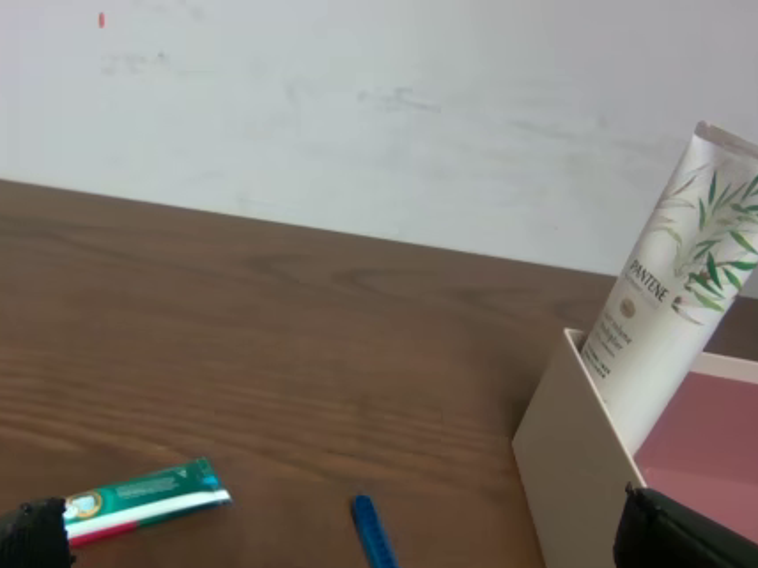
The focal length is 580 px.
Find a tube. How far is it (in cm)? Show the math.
Location: (735, 188)
Endpoints: (628, 262), (723, 312)
Size in the image = √((723 - 628)² + (312 - 262)²) = 107 px
True size ≈ 4.6 cm
Distance = focal length · true size / size in the image = 580 · 4.6 / 107 = 24.9 cm
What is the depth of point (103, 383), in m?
0.355
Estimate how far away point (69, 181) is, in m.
0.579
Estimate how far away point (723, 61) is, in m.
0.526
